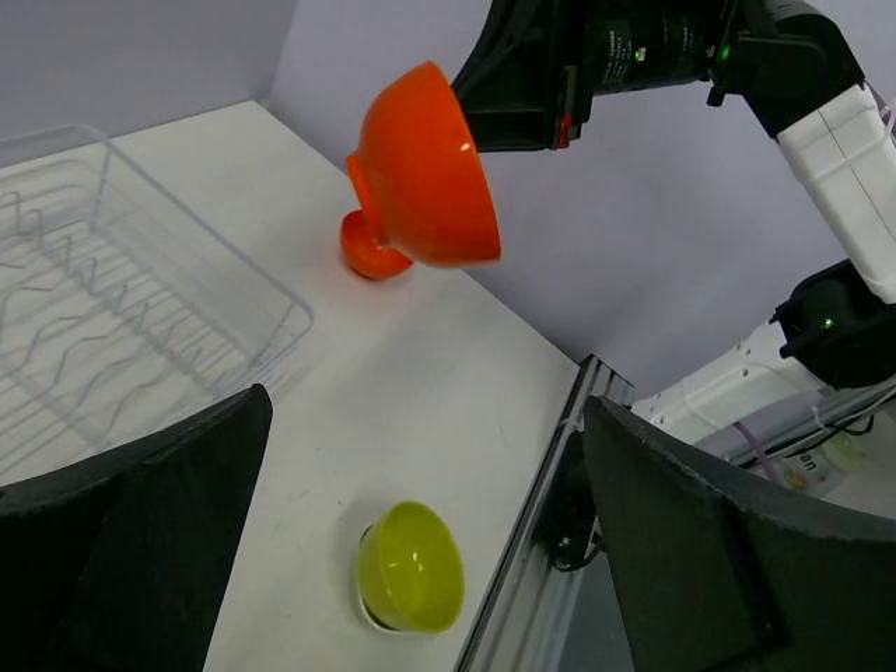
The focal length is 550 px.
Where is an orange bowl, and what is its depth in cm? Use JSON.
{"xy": [415, 168], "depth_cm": 25.3}
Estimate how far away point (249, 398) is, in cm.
13.9
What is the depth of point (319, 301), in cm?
70.9
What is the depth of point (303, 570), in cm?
50.3
